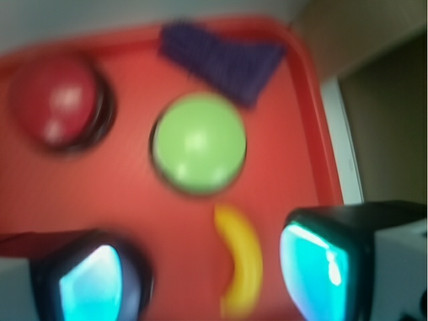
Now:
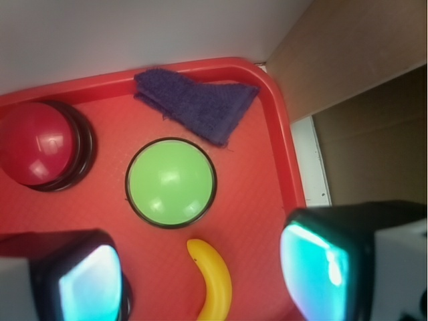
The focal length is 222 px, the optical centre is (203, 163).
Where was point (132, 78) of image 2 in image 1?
[156, 33]
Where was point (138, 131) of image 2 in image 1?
[160, 92]
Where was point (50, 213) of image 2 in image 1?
[64, 179]
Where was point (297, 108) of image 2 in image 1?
[330, 68]
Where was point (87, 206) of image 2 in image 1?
[105, 171]
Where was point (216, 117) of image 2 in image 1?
[245, 76]
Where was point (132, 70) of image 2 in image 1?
[157, 25]
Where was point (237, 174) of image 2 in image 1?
[265, 140]
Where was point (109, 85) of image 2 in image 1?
[130, 41]
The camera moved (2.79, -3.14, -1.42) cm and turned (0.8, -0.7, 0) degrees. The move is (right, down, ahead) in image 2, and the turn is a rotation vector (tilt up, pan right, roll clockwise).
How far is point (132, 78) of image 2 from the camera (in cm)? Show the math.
Match in image 1: (156, 33)
Lens distortion: too large to triangulate
Depth ~ 20.9 cm
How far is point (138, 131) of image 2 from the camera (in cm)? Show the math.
Match in image 1: (160, 92)
Lens distortion: small
With the camera's turn undone = (160, 92) rotated by (-0.8, 0.7, 0) degrees = (163, 96)
Disparity in y = 96 - 131 = -35 px
Pixels from centre = 96 - 163 = -67 px
Depth = (focal length * move down - pixels from centre * move ahead) / disparity = (222 * (-3.14) - (-67) * (-1.42)) / (-35) = (-697.08 - 95.14) / (-35) = -792.22 / (-35) = 22.6 cm
